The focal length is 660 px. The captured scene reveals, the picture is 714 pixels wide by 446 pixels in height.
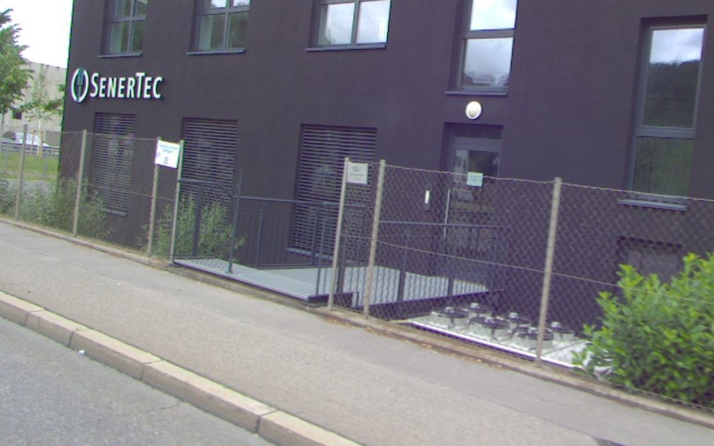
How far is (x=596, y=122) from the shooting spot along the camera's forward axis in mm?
9113

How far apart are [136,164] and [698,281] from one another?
24.8ft

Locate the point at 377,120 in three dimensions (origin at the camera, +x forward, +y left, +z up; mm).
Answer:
(12086, -402, 1783)

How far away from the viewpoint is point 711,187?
802 centimetres

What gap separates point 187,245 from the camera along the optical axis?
1146cm

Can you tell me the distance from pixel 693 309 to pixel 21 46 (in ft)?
123

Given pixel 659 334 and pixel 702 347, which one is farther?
pixel 659 334

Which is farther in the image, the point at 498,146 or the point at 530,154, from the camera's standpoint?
the point at 498,146

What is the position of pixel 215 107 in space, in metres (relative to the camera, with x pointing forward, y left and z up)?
(15.40, 3.05, 2.48)

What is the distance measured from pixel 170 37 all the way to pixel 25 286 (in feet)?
33.8

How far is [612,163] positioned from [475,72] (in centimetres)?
370

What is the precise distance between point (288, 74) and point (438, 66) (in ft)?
12.4

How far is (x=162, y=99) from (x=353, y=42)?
601cm

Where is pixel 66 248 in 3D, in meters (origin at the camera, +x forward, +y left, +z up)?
(10.28, 4.04, -0.34)

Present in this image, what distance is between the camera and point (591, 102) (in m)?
9.16

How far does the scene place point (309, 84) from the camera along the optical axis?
43.3 ft

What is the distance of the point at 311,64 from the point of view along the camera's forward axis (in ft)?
43.3

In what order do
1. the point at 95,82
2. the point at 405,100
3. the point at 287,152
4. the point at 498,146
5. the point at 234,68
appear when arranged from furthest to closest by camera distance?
1. the point at 95,82
2. the point at 234,68
3. the point at 287,152
4. the point at 405,100
5. the point at 498,146

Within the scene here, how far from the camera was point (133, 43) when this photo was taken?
1830 centimetres

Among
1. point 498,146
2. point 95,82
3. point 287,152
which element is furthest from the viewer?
point 95,82

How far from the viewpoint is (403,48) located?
1168 centimetres

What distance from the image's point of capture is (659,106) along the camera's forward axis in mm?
10932

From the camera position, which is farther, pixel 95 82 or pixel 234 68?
pixel 95 82
